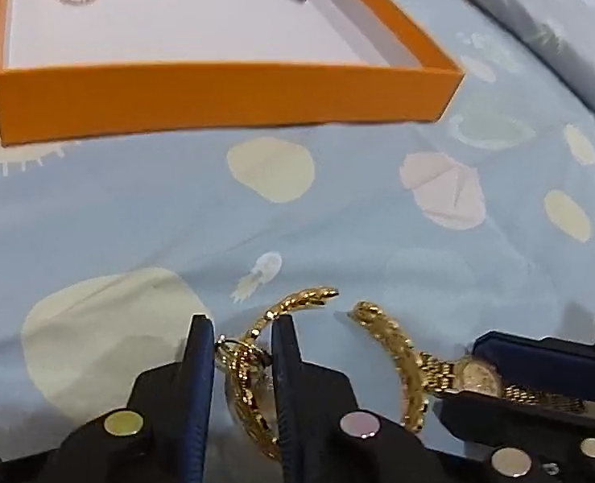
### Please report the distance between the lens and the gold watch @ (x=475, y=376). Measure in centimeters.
15.5

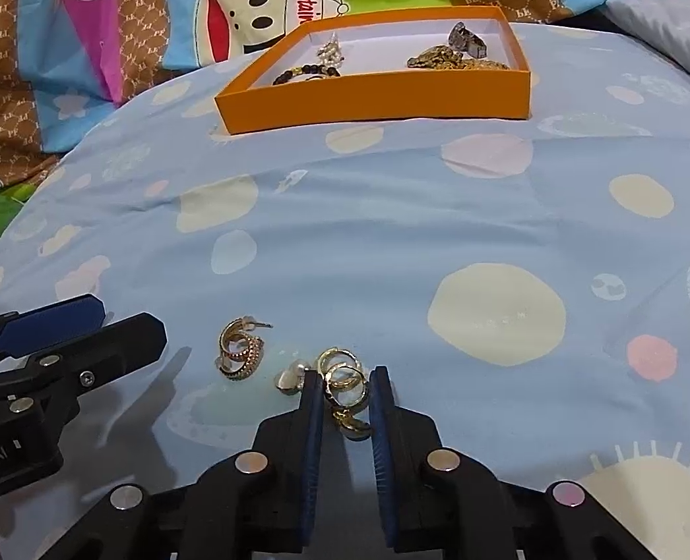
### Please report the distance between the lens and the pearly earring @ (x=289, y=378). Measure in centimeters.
13.7

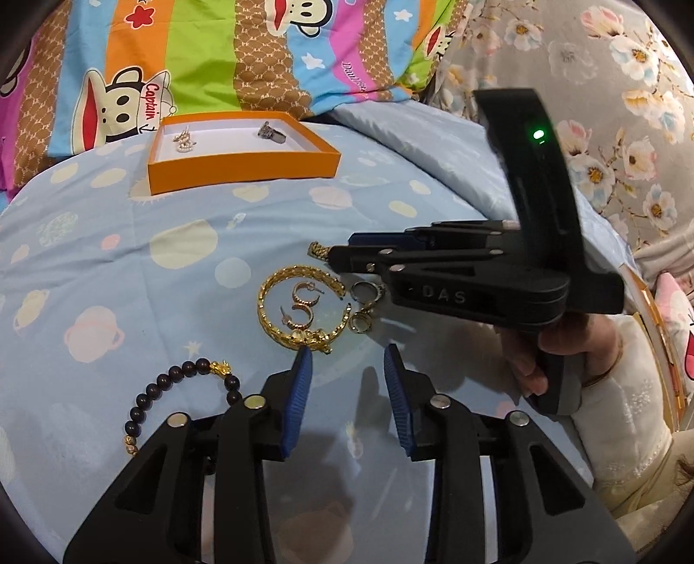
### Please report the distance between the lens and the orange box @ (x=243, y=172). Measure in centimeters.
23.3

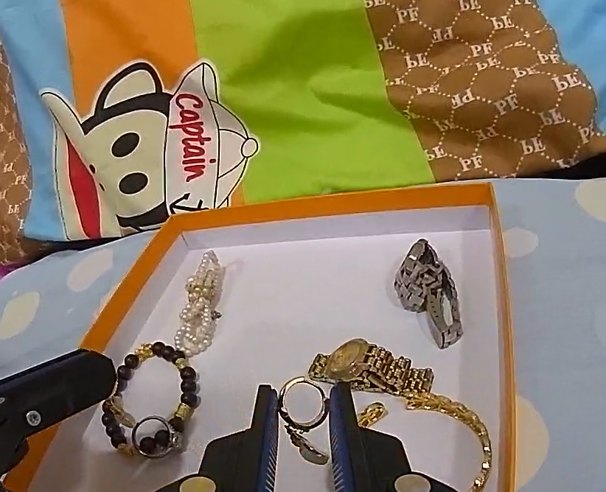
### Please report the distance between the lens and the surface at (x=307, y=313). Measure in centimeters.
23.4

